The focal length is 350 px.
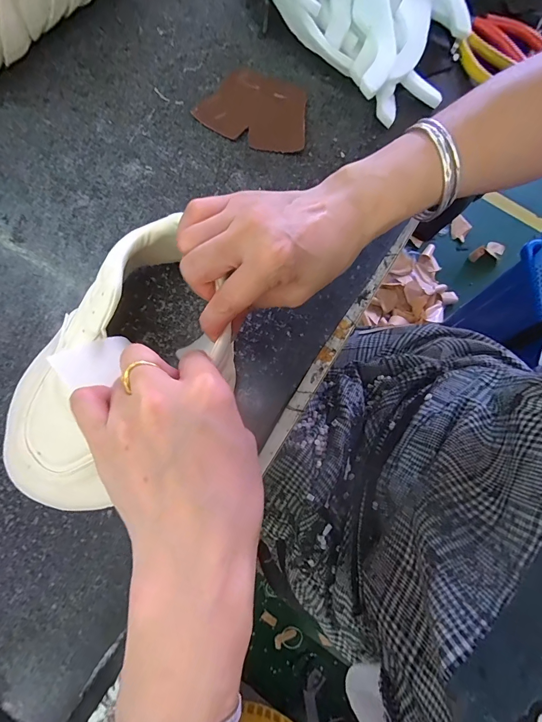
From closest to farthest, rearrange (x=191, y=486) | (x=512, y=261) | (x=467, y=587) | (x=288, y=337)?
(x=191, y=486)
(x=467, y=587)
(x=288, y=337)
(x=512, y=261)

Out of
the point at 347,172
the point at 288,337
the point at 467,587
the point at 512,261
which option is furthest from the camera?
the point at 512,261

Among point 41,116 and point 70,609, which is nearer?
point 70,609

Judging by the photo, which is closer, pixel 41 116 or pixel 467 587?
pixel 467 587

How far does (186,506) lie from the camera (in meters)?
0.147

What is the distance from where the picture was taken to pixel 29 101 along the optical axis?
0.332m

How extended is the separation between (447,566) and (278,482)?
169mm

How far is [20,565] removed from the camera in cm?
25.2

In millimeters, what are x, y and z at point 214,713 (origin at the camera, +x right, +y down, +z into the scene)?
(-20, 127, 128)

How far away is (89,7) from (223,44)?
0.454 ft

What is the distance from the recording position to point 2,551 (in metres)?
0.254

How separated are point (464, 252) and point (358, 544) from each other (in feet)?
3.602

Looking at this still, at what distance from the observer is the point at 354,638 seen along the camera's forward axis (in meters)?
0.331

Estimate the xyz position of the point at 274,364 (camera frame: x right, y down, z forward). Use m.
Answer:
(0.003, 0.003, 0.285)

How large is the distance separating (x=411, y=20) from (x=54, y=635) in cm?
58.1

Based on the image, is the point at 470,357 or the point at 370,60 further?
the point at 470,357

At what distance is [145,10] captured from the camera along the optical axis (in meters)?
0.354

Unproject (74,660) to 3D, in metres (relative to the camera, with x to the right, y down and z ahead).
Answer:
(-0.135, 0.205, 0.243)

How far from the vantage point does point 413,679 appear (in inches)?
8.13

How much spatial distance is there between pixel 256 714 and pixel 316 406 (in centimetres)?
62.8

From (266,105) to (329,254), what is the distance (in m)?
0.218

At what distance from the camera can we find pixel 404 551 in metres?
0.247

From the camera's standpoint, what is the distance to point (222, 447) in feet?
0.509
